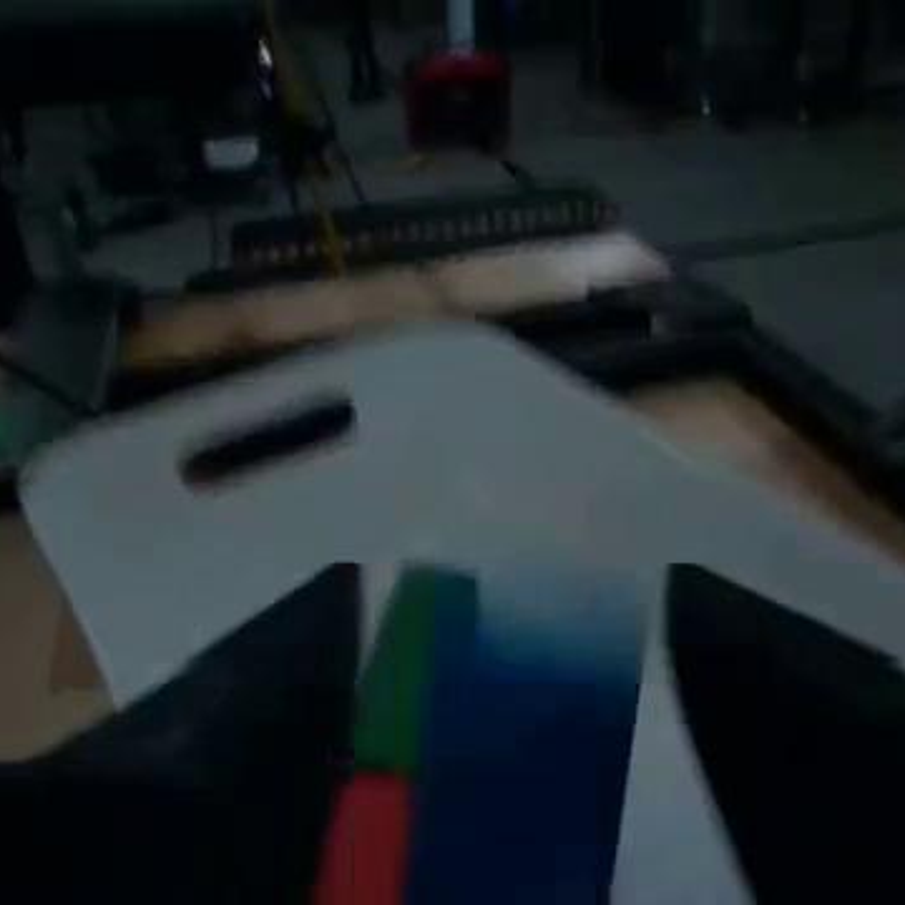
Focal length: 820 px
Given the gripper's current pointing direction, how far ahead of the fingertips is the green block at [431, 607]? 0.113 m
Is the gripper to the left of the green block in the image? Yes or no? no
